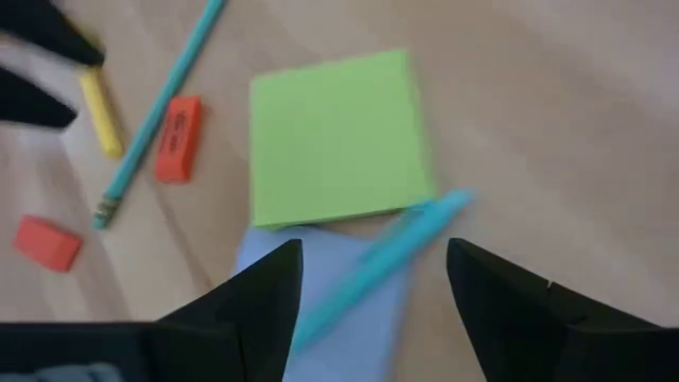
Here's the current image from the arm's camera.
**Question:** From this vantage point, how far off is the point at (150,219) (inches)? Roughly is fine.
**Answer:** ~7in

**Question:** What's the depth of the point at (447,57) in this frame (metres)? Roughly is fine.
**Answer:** ~0.16m

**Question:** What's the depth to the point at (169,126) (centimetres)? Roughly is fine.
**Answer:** ~19cm

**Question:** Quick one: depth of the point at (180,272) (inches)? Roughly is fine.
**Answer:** ~7in

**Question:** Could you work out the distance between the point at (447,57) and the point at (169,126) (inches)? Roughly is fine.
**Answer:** ~6in

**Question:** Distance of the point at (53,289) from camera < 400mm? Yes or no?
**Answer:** yes

